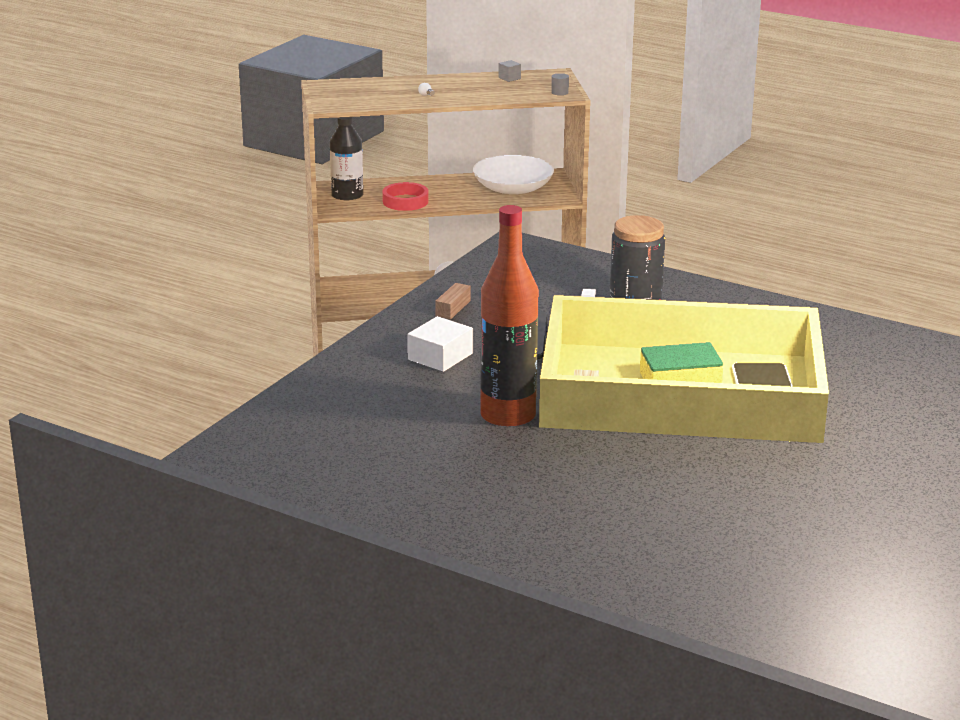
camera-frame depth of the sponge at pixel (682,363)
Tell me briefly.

Estimated at 2.55 m.

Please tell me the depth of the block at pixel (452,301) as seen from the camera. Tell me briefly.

About 2.77 m.

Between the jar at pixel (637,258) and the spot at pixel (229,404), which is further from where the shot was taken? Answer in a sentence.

The more distant is the spot at pixel (229,404).

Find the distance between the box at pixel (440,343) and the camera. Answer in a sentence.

It's about 2.60 m away.

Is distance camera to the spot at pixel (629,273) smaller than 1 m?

no

